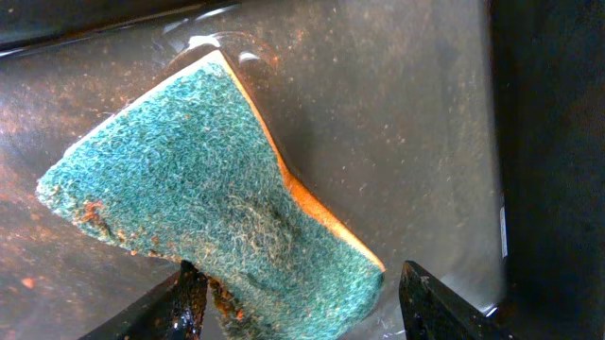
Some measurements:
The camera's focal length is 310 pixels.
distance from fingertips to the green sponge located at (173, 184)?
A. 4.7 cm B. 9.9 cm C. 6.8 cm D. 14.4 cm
A.
